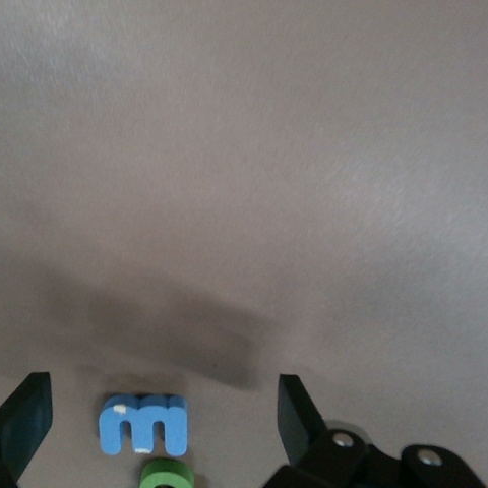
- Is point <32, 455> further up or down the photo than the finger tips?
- down
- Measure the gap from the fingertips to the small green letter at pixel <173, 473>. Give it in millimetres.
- 34 millimetres
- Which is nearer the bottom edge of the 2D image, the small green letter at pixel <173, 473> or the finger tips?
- the small green letter at pixel <173, 473>
